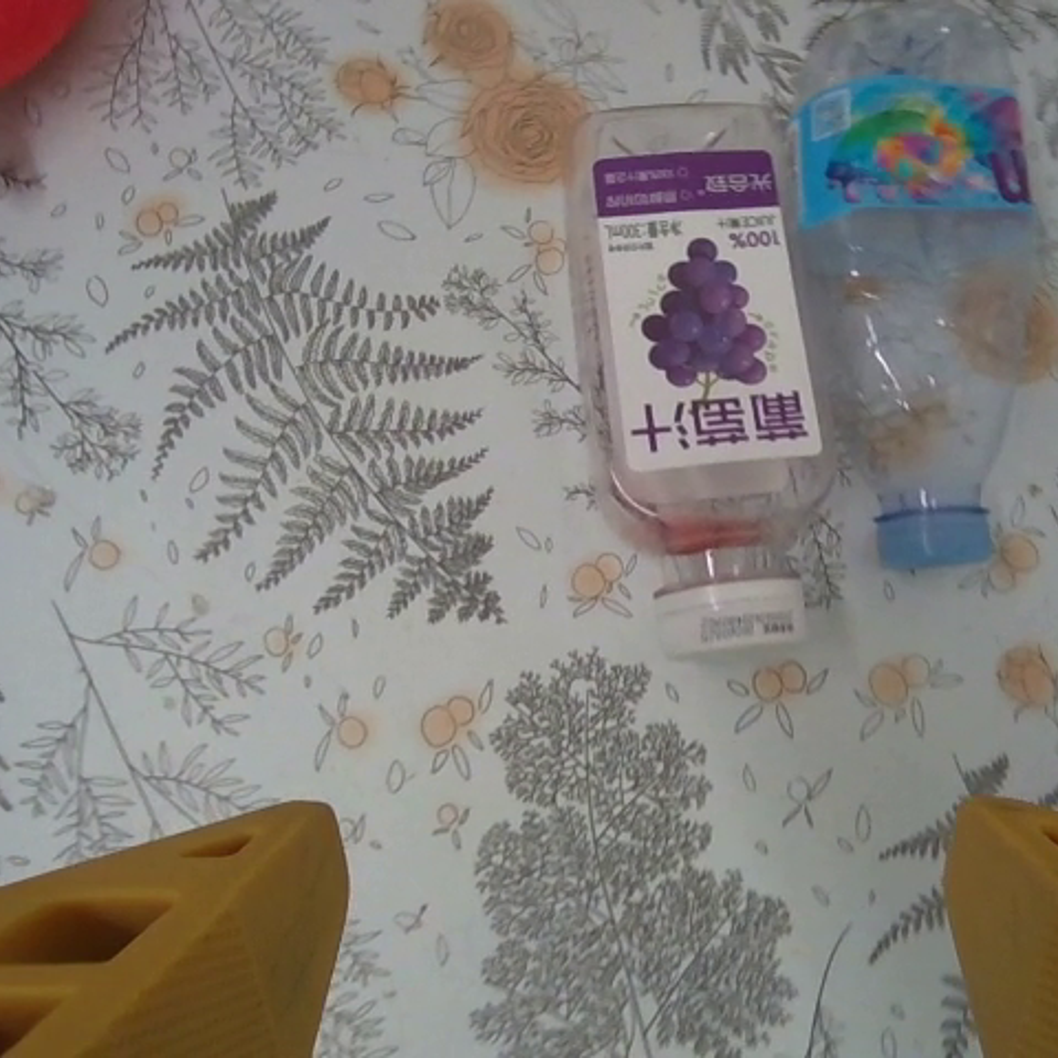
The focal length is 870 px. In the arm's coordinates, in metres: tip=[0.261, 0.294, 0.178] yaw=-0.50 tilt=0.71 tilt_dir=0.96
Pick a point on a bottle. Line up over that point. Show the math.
Bottle: at (706, 408)
Spot straight below the gripper: (594, 782)
Offset right in the image ≈ 0.028 m
Offset up in the image ≈ 0.097 m
Image right, in the arm's axes = (cos(yaw), sin(yaw)) = (cos(-0.50), sin(-0.50)) = (0.878, -0.479)
Image up, in the arm's axes = (-sin(yaw), cos(yaw)) = (0.479, 0.878)
Move = offset right × image right + offset up × image up = 0.028 × (0.878, -0.479) + 0.097 × (0.479, 0.878) = (0.071, 0.072) m
Goal = tip + move = (0.261, 0.294) + (0.071, 0.072) = (0.332, 0.366) m
Distance to move = √(0.071² + 0.072²) = 0.101 m
Lined up already (within 0.02 m)? 0.101 ≥ 0.02, so no
